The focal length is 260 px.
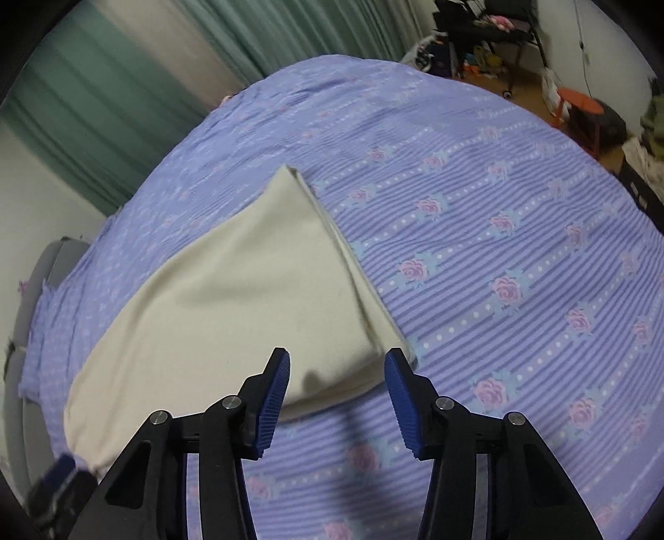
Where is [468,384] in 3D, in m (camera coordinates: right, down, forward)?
(0.078, 0.059, 0.129)

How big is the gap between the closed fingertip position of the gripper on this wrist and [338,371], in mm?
24

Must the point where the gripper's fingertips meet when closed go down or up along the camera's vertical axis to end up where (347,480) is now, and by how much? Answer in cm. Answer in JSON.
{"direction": "down", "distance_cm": 8.5}

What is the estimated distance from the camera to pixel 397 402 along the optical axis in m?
0.092

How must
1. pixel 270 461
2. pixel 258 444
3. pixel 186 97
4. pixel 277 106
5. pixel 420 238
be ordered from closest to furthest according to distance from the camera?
pixel 258 444 < pixel 270 461 < pixel 420 238 < pixel 277 106 < pixel 186 97

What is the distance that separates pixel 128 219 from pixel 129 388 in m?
0.648

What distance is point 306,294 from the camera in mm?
197

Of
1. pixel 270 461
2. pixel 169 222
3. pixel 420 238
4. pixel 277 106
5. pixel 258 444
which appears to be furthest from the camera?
pixel 277 106

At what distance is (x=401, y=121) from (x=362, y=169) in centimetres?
11.1

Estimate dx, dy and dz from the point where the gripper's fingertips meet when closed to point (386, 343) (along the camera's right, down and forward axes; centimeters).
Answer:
(3.1, 0.0, 2.6)

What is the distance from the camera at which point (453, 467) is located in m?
0.048

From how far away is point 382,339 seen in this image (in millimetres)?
158

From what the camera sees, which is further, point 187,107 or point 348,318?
point 187,107

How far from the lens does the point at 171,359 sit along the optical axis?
22.9cm

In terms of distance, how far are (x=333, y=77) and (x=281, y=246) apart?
0.522 m

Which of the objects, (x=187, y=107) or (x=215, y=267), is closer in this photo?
(x=215, y=267)

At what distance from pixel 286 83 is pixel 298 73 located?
111mm

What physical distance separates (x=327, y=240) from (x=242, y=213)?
0.135 meters

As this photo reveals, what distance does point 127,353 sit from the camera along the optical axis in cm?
28.1

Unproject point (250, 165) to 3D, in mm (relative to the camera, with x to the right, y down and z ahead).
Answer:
(-138, -191, 361)

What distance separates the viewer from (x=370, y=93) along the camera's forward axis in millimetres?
359

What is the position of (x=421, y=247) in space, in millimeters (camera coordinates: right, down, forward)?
(64, -28, 184)

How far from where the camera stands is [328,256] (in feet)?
0.683

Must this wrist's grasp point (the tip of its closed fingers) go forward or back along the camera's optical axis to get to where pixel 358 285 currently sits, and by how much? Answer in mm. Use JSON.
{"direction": "forward", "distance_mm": 57}

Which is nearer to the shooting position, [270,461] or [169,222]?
[270,461]

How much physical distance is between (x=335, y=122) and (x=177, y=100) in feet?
6.101

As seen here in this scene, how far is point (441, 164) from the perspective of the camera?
0.218 meters
